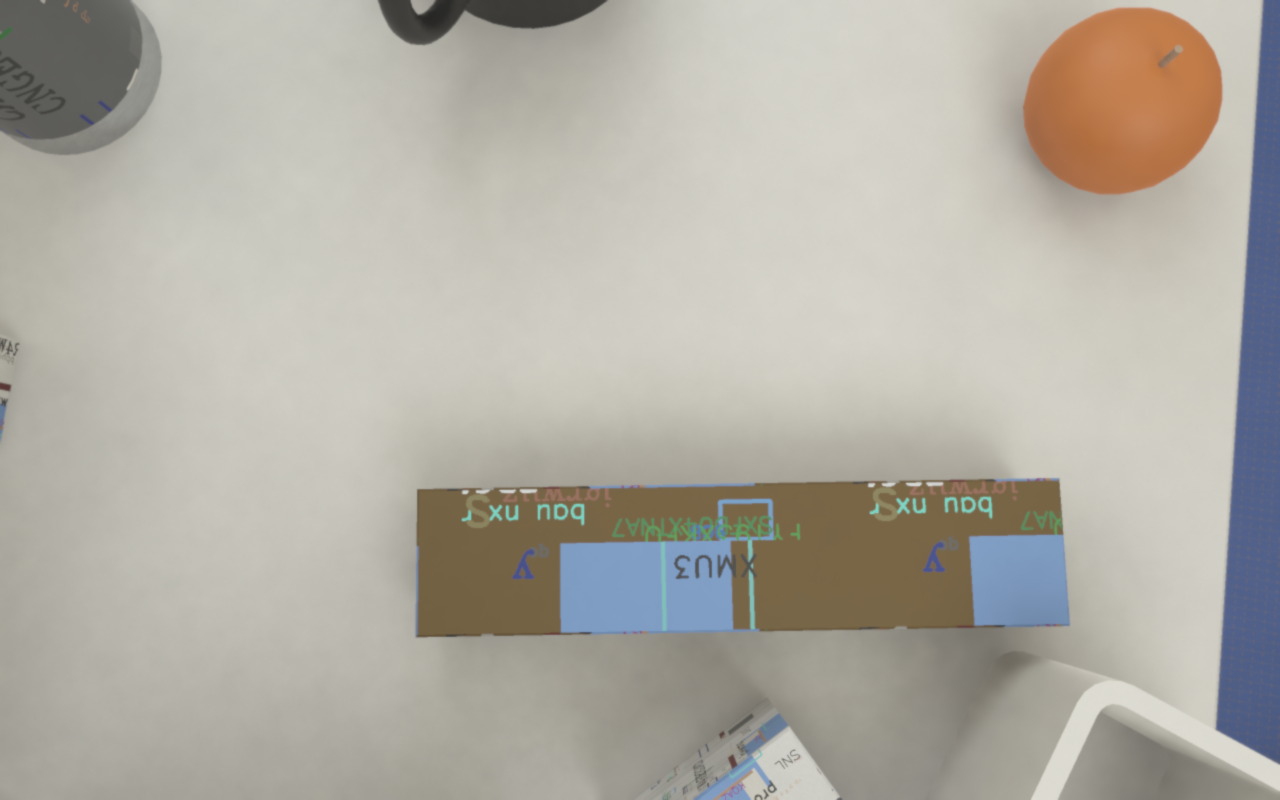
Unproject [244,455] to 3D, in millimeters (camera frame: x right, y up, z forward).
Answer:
(-141, -20, 358)

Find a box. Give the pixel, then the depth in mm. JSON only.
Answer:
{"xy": [740, 557], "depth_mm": 316}

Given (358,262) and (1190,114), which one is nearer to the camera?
(1190,114)

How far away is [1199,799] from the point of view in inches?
12.42

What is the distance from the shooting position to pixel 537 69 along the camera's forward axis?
377 millimetres

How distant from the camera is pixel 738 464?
35.7 centimetres

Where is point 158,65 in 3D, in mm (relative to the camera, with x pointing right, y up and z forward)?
(-179, 124, 375)

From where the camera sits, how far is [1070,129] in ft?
1.081

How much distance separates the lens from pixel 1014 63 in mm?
376

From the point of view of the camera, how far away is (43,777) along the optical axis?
34.3 centimetres

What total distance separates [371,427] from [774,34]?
0.208 metres

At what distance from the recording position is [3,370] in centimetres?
35.5

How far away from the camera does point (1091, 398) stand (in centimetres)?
35.9

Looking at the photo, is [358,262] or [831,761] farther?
[358,262]

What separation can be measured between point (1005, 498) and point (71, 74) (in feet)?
1.095

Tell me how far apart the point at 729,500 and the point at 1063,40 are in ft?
0.622

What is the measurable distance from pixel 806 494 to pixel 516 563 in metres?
0.094

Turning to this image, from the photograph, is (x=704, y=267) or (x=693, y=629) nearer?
(x=693, y=629)
